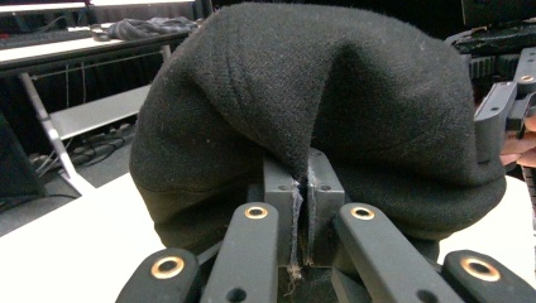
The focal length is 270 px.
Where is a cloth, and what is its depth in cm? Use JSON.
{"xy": [304, 81], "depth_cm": 8.2}
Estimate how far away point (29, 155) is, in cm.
168.0
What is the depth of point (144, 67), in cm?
201.1
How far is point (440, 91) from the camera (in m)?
0.106
